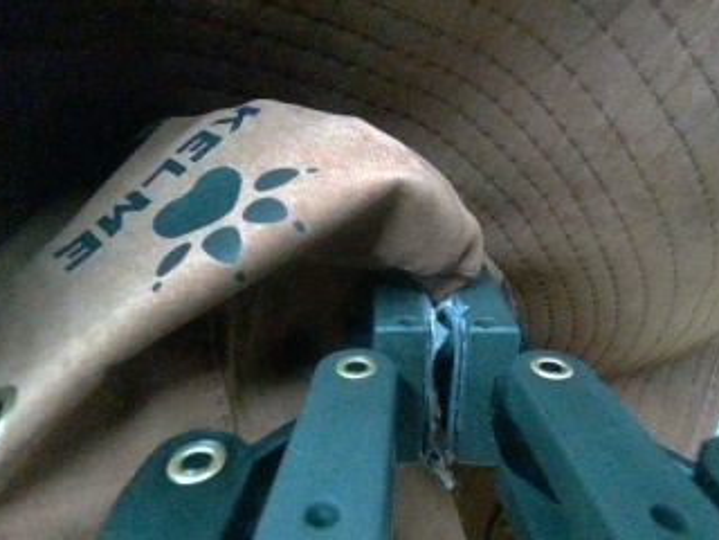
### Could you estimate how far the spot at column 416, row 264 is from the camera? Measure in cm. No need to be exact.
Around 9 cm.

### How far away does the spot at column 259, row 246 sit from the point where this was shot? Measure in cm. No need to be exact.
Around 8 cm.

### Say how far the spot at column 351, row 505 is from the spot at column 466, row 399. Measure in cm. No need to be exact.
Around 4 cm.

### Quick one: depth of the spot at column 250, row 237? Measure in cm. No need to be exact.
Around 8 cm.

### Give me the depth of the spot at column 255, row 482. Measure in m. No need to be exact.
Around 0.06 m.

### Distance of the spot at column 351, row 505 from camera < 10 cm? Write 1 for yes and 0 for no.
1

